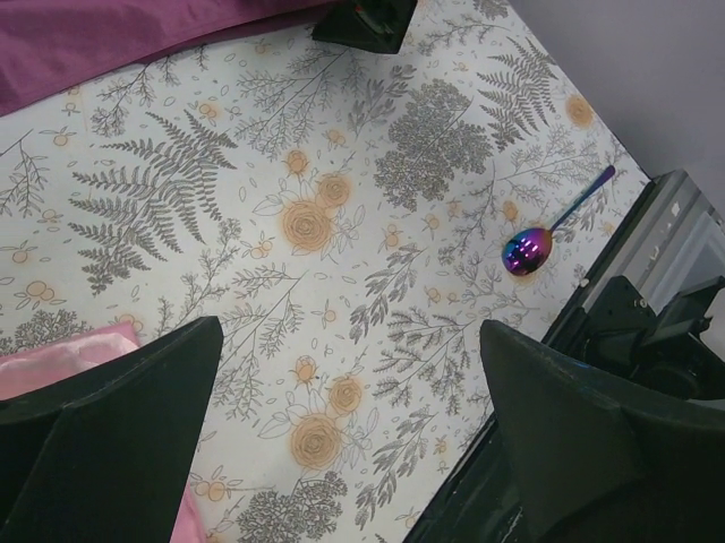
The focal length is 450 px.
**Give the straight-line distance between the utensil and the tool tip. Measure in cm.**
32.9 centimetres

